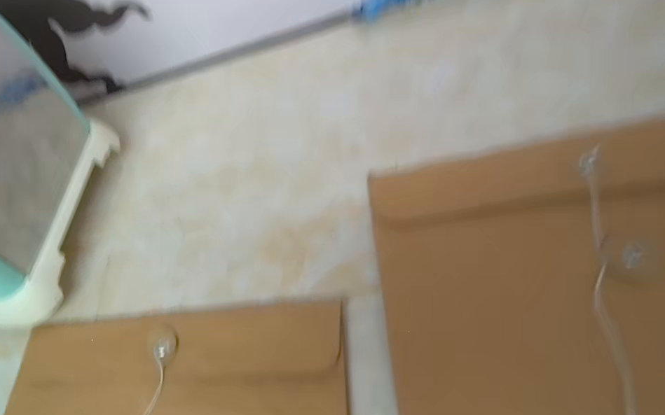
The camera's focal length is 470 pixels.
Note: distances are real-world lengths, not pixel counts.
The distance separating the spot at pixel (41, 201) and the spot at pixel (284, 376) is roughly 21.5 cm.
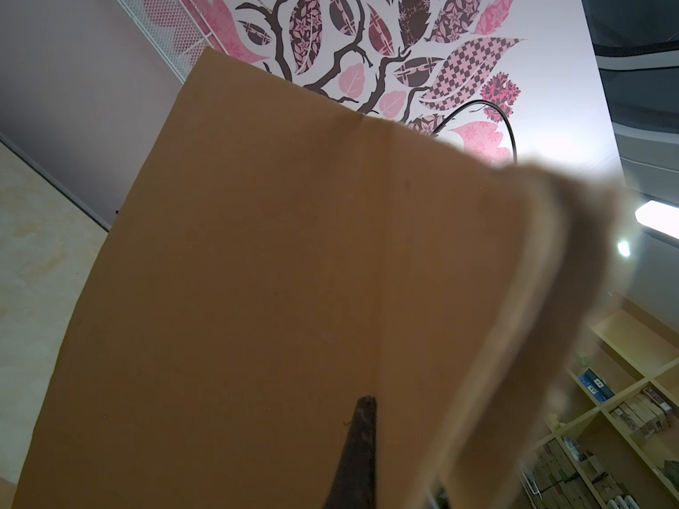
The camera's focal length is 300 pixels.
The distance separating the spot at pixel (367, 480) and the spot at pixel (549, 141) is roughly 74.7 cm.
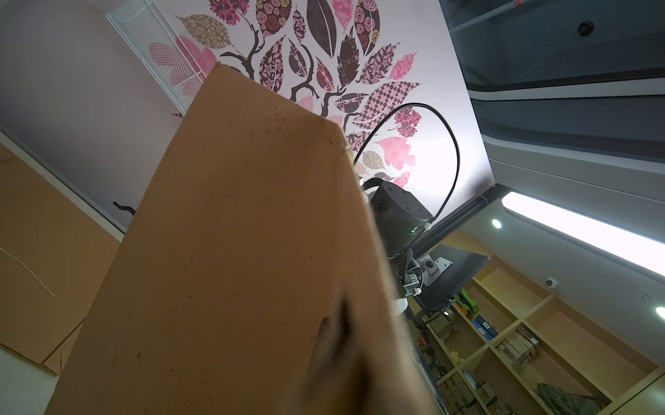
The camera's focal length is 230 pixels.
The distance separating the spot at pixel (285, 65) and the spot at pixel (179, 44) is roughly 22.3 cm.
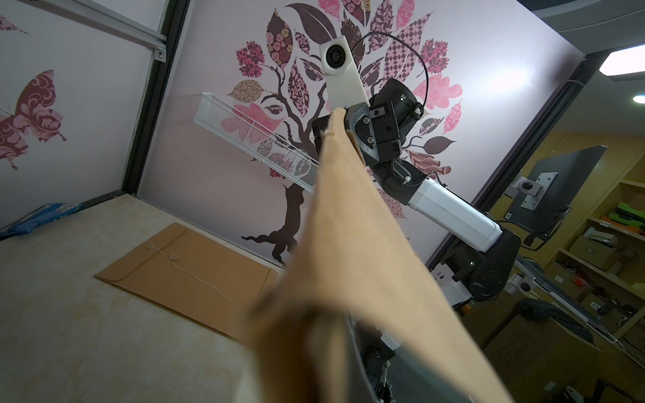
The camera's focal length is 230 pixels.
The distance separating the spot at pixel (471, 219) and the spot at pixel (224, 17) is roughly 72.9 cm.
